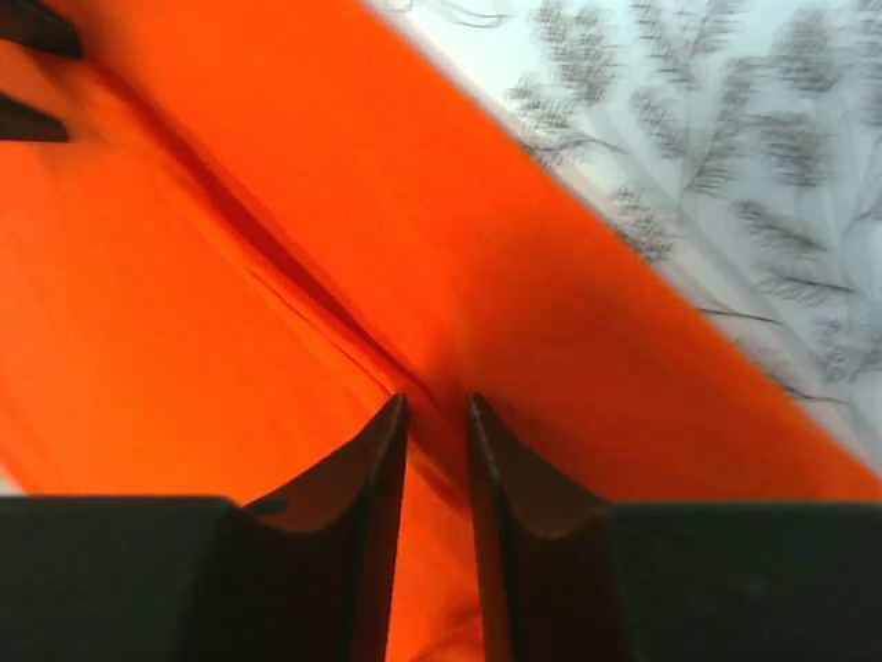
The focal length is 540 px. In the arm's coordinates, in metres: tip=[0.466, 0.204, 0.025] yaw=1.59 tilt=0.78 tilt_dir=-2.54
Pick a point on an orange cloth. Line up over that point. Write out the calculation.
Orange cloth: pixel (283, 231)
Spot straight below the gripper: (447, 399)
Offset right in the picture ≈ -0.058 m
Offset up in the picture ≈ 0.046 m
Picture right, in the arm's axes = (cos(yaw), sin(yaw)) = (cos(1.59), sin(1.59)) = (-0.019, 1.000)
Picture up, in the arm's axes = (-sin(yaw), cos(yaw)) = (-1.000, -0.019)
Move = offset right × picture right + offset up × picture up = -0.058 × (-0.019, 1.000) + 0.046 × (-1.000, -0.019) = (-0.045, -0.059) m
Goal = tip + move = (0.466, 0.204) + (-0.045, -0.059) = (0.421, 0.145) m
Length of the move = √((-0.045)² + (-0.059)²) = 0.074 m
Lined up before moving (within 0.02 m)? 0.074 ≥ 0.02, so no
